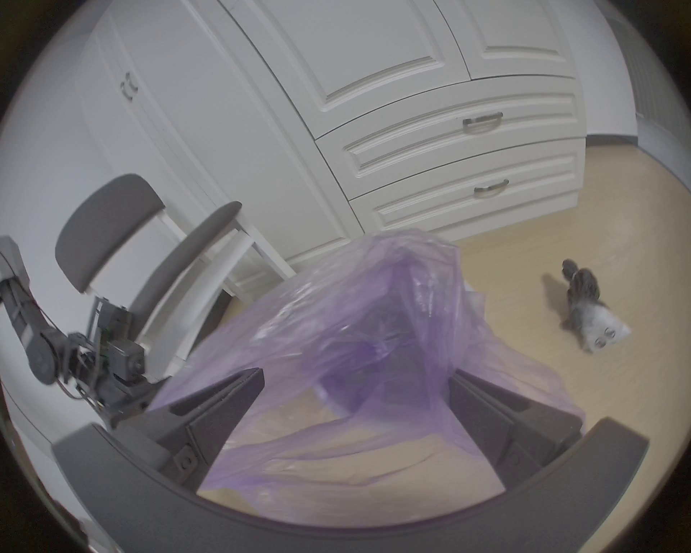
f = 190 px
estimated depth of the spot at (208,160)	41 cm.
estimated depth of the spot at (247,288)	84 cm.
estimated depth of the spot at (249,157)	42 cm.
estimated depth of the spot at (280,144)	39 cm.
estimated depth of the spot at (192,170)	43 cm.
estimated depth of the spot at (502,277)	40 cm.
